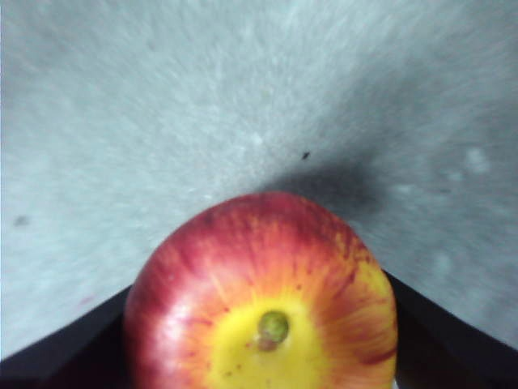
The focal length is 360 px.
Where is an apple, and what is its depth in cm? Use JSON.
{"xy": [265, 295], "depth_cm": 7.3}
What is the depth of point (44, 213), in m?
0.151
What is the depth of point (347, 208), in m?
0.147
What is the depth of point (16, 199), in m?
0.151
